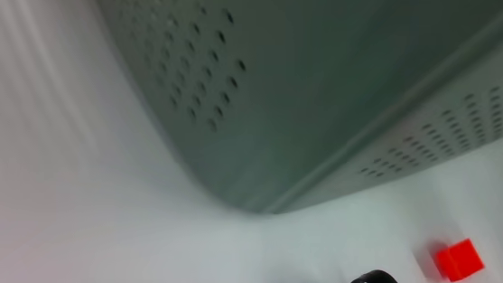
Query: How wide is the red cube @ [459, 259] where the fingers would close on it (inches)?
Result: 0.8 in
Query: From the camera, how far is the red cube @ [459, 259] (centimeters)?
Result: 26.7 cm
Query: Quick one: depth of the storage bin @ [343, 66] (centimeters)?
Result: 13.3 cm
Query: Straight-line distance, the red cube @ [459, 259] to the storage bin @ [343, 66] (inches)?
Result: 6.6 in
